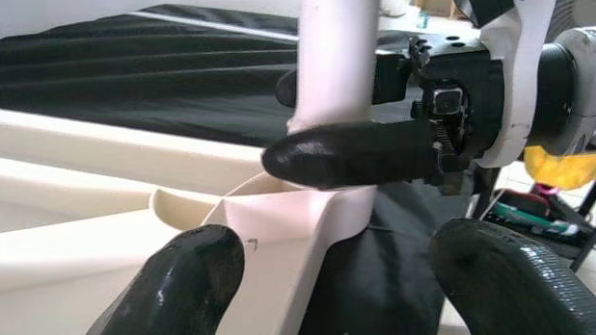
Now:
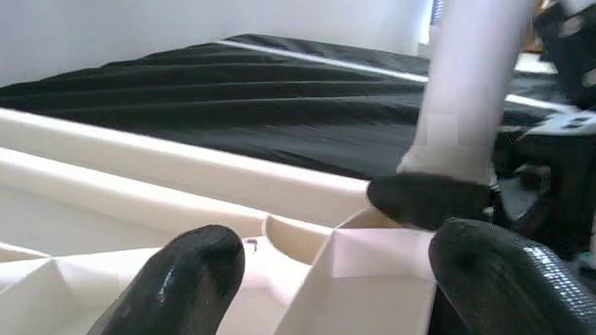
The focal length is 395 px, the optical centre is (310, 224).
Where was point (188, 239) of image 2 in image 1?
on the gripper
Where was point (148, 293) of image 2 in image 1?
on the gripper
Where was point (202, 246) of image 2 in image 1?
on the gripper
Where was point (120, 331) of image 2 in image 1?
on the gripper
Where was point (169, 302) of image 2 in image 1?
on the gripper
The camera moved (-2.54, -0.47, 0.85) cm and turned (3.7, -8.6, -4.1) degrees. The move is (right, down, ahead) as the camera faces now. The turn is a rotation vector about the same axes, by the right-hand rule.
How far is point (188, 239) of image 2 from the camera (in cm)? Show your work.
In image 1: it moves with the camera, so can't triangulate
Depth by eye: about 8.1 cm
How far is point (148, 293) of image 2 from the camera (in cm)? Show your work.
In image 1: it moves with the camera, so can't triangulate
Depth by eye: about 6.3 cm
